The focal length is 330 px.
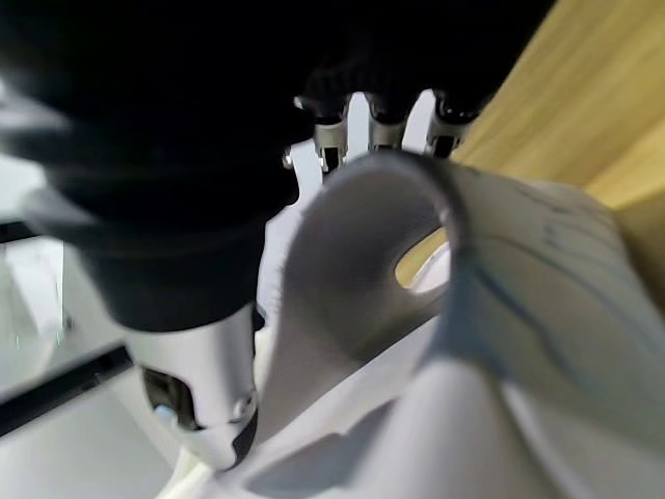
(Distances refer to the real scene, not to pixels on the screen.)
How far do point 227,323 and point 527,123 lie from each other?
0.789 feet

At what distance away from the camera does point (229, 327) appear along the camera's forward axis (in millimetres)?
68

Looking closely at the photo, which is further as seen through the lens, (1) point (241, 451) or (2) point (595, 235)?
(2) point (595, 235)

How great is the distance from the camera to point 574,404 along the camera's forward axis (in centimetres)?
7.4

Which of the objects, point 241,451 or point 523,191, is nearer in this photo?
point 241,451

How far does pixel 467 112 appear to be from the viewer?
93 mm

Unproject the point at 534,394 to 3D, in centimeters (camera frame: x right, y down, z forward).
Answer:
(4.8, 2.8, 7.2)

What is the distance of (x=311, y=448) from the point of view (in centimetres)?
13.7

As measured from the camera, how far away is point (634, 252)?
0.535 feet

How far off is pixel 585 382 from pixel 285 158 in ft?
0.289

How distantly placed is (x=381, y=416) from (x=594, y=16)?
25.3 cm

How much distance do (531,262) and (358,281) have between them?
8.4cm

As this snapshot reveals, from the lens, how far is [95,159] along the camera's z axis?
4.7 centimetres

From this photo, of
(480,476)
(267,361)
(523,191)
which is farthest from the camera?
(267,361)

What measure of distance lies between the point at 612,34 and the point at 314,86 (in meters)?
0.228

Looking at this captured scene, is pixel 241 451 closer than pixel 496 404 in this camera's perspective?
No

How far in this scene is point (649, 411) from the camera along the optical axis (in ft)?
0.264

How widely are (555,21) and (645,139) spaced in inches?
3.84

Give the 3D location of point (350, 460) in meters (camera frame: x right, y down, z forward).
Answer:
(0.013, 0.074, 0.126)

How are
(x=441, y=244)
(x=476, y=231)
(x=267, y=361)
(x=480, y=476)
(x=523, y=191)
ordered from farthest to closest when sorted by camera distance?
(x=441, y=244), (x=267, y=361), (x=523, y=191), (x=476, y=231), (x=480, y=476)

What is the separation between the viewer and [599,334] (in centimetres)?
9.2

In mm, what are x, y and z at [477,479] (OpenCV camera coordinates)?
(31, 41, 63)

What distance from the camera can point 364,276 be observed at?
0.165m
